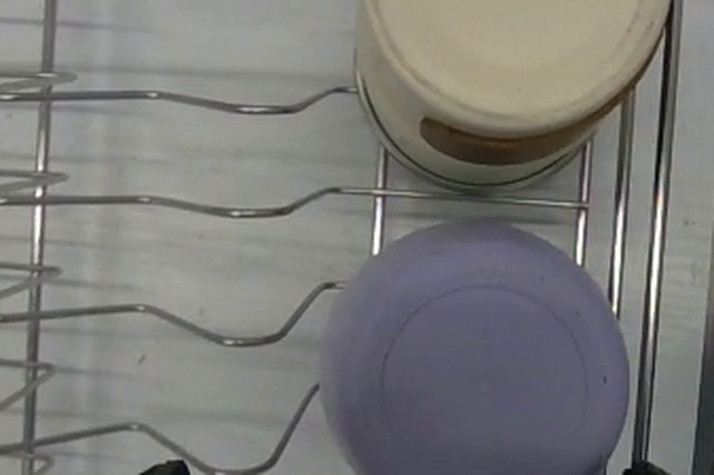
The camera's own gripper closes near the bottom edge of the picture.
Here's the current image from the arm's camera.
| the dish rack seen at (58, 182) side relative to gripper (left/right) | Left |
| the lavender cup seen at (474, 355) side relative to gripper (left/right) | Right |
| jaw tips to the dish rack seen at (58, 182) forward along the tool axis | 0.15 meters |
